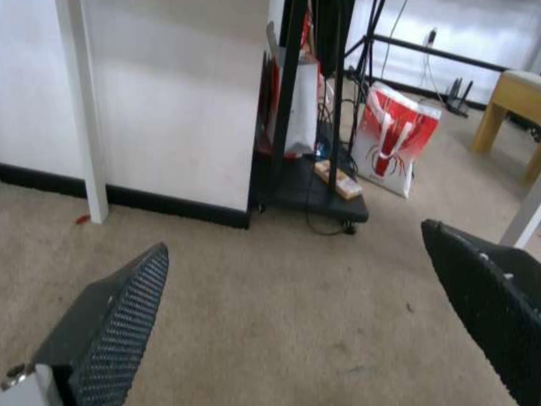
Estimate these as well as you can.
In this picture, how far from the camera is pixel x=74, y=386? Report lengths in m. -> around 0.064 m
In this picture, how far from the camera is pixel x=174, y=156? Report lengths in m. -> around 0.895 m
In this picture, how far from the camera is pixel x=433, y=8? Report lengths in m. -> around 2.654 m
In this picture, how far from the camera is pixel x=137, y=180? Report lengths in m. -> around 0.925 m
In this picture, how far from the camera is pixel x=239, y=214? Report lengths in m. -> around 0.969 m
In this picture, how far from the camera is pixel x=265, y=226? Report lengths in m. -> around 1.020 m
